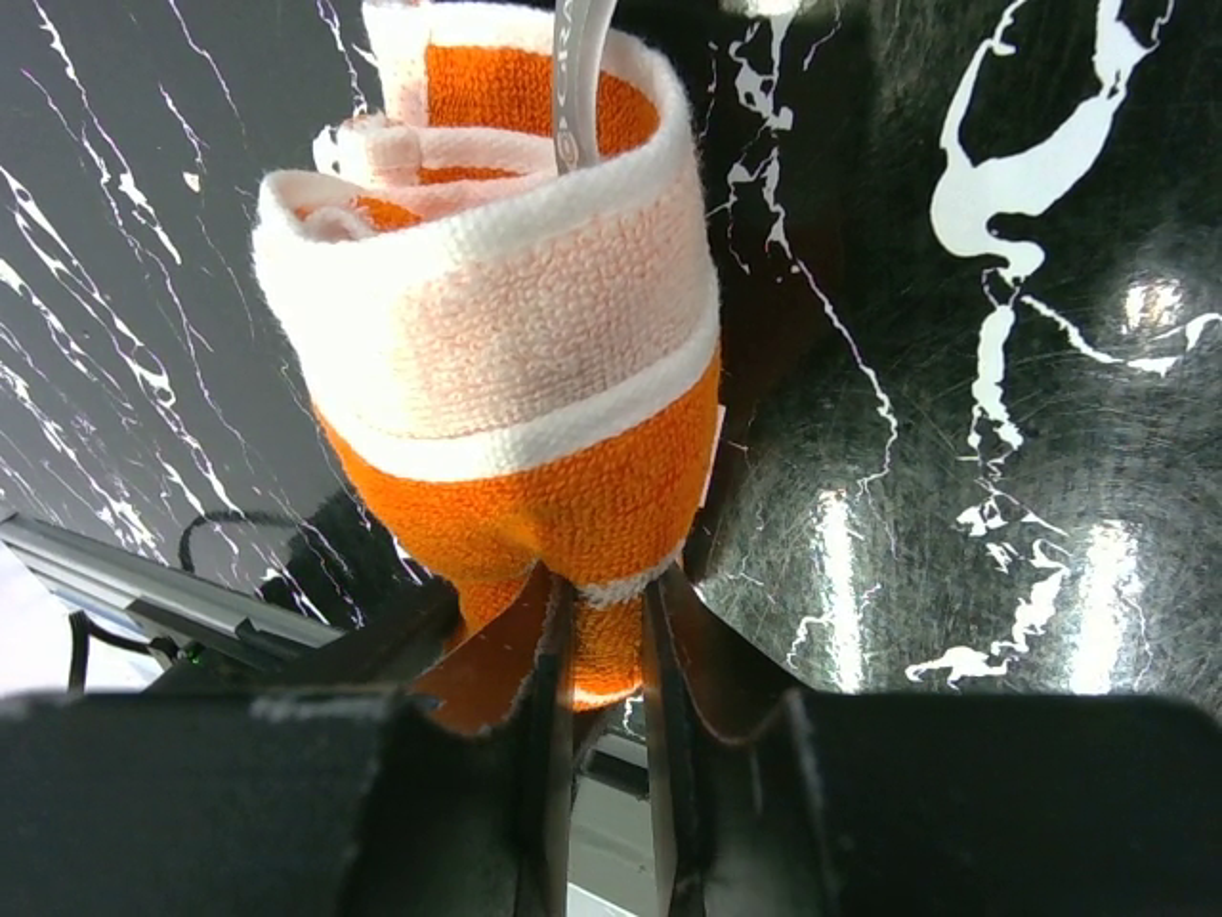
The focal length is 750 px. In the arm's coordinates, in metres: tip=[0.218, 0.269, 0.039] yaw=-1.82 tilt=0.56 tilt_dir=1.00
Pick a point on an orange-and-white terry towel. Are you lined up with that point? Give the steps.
Orange-and-white terry towel: at (499, 323)
Where the gripper would land: (680, 476)
Gap right in the picture ≈ 0.001 m
Gap up in the picture ≈ 0.066 m
Picture right, in the arm's axes = (cos(yaw), sin(yaw)) = (cos(-1.82), sin(-1.82)) = (-0.247, -0.969)
Picture up, in the arm's axes = (-sin(yaw), cos(yaw)) = (0.969, -0.247)
Move = gap right × picture right + gap up × picture up = 0.001 × (-0.247, -0.969) + 0.066 × (0.969, -0.247) = (0.064, -0.017) m
Goal = tip + move = (0.218, 0.269) + (0.064, -0.017) = (0.282, 0.252) m
Length of the move = √(0.064² + (-0.017)²) = 0.066 m
Lined up (within 0.02 m)? 0.066 ≥ 0.02, so no
